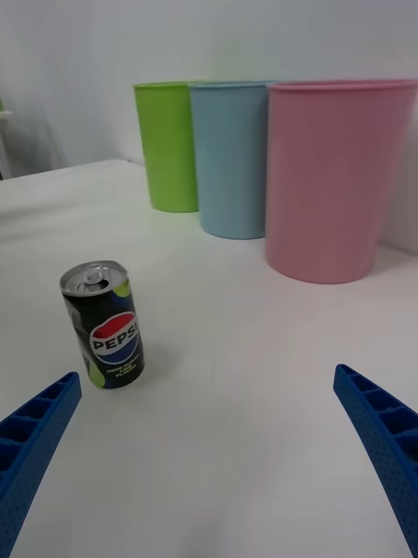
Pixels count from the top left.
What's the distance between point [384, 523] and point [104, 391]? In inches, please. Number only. 9
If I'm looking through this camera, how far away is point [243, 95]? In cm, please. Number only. 44
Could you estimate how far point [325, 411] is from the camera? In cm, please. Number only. 27
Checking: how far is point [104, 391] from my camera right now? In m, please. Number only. 0.30
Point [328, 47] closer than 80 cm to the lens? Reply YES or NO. YES.
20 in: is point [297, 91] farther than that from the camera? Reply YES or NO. NO.
